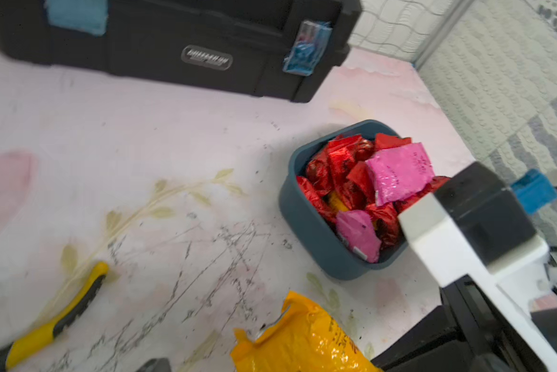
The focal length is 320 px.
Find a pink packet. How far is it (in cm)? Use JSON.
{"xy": [401, 171], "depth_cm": 39.9}
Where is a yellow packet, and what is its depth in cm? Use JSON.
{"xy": [303, 365], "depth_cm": 16.8}
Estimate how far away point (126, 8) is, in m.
0.316
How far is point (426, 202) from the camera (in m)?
0.146
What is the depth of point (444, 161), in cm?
68.4
